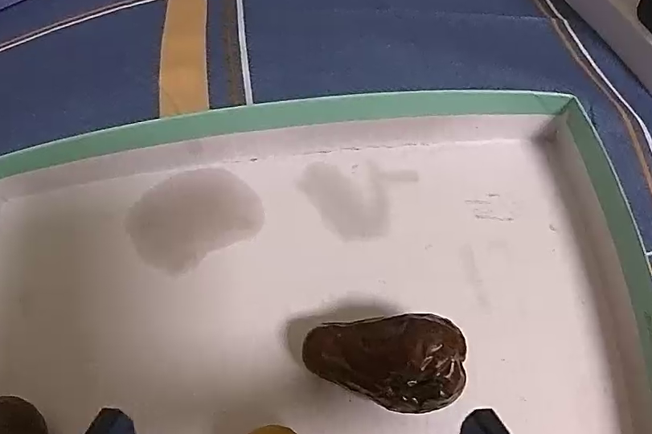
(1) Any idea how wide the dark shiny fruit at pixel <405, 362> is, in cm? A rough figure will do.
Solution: Around 3 cm
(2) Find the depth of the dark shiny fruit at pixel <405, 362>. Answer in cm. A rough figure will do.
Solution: Around 15 cm
